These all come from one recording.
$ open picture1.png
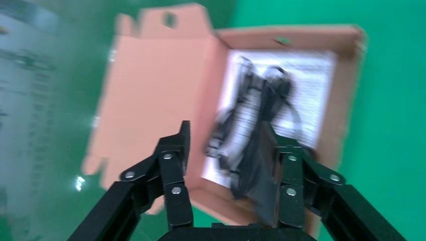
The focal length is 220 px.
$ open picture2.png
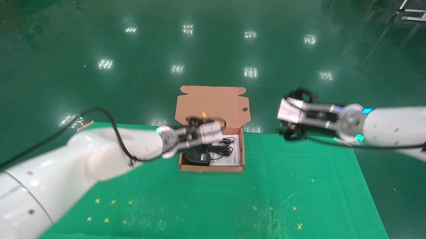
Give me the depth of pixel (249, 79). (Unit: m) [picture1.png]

~0.363 m

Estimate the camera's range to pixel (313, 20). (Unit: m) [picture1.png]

~0.333 m

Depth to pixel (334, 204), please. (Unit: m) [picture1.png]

~0.101 m

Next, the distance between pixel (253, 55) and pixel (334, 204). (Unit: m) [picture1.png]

~0.314 m

